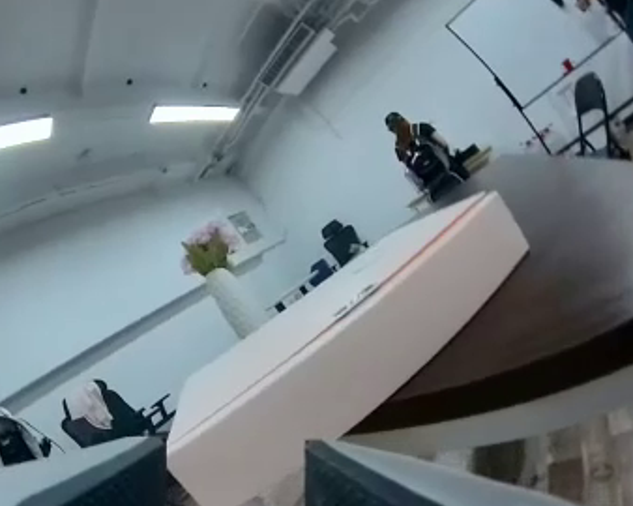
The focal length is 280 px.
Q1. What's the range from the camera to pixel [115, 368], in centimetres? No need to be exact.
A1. 229 centimetres

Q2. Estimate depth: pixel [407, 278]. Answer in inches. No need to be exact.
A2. 8 inches

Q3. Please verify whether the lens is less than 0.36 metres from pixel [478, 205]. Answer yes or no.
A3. yes

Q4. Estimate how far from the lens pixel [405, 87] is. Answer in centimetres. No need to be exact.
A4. 356 centimetres

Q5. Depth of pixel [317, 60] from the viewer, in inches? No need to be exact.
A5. 142 inches

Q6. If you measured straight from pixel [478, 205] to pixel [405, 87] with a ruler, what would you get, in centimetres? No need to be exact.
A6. 405 centimetres

